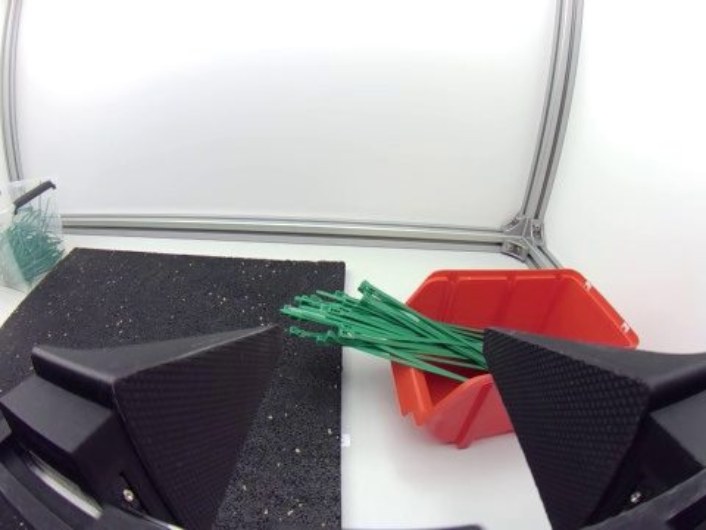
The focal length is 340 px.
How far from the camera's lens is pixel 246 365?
0.084m

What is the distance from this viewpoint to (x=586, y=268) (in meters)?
0.453

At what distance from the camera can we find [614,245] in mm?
384

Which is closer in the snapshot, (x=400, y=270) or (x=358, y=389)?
(x=358, y=389)

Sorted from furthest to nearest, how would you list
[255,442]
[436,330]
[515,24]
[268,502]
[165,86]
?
[165,86]
[515,24]
[436,330]
[255,442]
[268,502]

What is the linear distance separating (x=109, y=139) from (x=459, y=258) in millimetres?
785

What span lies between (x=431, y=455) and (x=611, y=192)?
443 millimetres

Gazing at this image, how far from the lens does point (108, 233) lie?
62.1 cm

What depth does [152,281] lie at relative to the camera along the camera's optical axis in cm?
47.6

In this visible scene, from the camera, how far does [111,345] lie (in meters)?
0.350

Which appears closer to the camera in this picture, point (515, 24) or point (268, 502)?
point (268, 502)

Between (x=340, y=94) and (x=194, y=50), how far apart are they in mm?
294

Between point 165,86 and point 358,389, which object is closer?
point 358,389

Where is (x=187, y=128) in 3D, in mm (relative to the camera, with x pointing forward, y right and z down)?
(551, -326, -255)

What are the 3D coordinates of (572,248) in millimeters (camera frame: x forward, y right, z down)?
(490, 379, -26)

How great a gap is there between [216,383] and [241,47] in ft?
1.953

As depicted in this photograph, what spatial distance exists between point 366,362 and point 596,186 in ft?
1.449

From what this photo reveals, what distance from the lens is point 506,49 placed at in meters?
0.462

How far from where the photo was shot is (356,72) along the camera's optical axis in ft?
1.657

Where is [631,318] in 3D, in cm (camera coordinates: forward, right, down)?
(33.9, 38.1, 8.1)

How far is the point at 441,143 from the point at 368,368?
1.375 feet

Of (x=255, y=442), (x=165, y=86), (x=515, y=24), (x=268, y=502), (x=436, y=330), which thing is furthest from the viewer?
(x=165, y=86)

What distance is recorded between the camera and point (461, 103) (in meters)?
0.527
